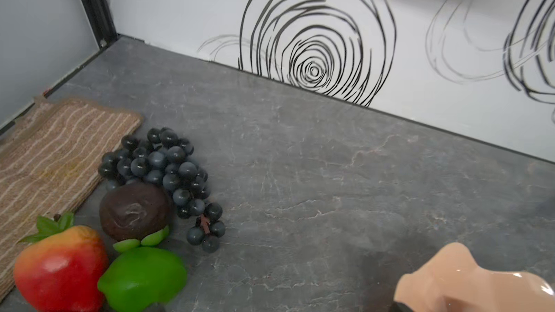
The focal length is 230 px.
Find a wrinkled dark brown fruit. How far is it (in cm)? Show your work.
Location: (133, 211)
Opposite edges: (127, 184), (144, 237)
Apparent span = sqrt((144 - 127)^2 + (237 - 184)^2) = 56 px
Physical span ≈ 5.0 cm
Depth = focal length * physical span / apparent span = 230 * 5.0 / 56 = 20.5 cm
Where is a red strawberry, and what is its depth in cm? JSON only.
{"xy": [61, 271], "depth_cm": 18.3}
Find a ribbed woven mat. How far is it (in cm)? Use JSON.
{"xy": [20, 191], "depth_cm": 24.3}
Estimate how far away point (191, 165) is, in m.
0.25
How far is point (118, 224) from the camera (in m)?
0.21
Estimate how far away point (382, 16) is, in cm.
41.8
